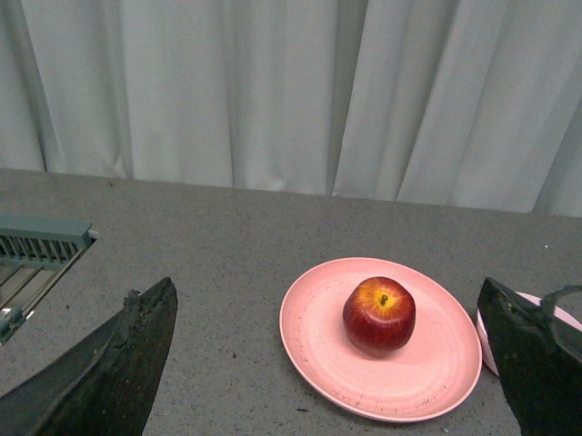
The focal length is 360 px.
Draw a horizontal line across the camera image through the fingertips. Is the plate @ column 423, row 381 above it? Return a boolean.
False
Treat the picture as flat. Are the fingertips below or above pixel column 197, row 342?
Above
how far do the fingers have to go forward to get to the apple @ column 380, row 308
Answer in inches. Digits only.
8.1
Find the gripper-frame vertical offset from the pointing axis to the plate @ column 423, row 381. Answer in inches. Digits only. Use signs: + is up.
-10.8
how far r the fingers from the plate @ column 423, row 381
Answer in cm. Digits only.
35.0
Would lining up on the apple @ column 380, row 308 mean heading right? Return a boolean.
True
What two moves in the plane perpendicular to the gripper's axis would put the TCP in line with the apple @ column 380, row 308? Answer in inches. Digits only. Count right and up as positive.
(3.3, -7.9)
